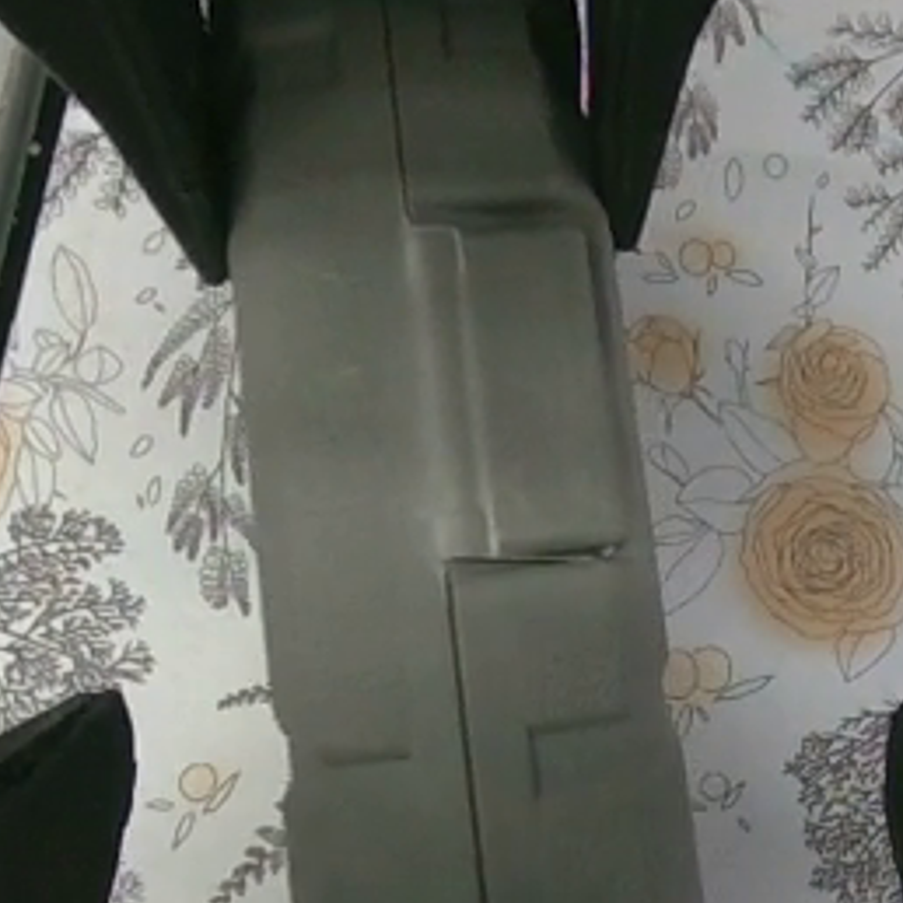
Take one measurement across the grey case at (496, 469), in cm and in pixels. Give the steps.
Actual size: about 4.4 cm
Edge pixels: (258, 494), (634, 456)
Apparent size = sqrt((634 - 258)^2 + (494 - 456)^2) = 378 px
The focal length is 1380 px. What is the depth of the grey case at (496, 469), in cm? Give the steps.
Distance from the camera = focal length * actual size / apparent size = 1380 * 4.4 / 378 = 16.1 cm
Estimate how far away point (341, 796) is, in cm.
15.6
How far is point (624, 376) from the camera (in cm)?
16.4
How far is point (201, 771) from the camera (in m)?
0.27
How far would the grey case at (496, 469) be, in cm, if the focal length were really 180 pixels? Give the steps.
Distance from the camera = focal length * actual size / apparent size = 180 * 4.4 / 378 = 2.1 cm
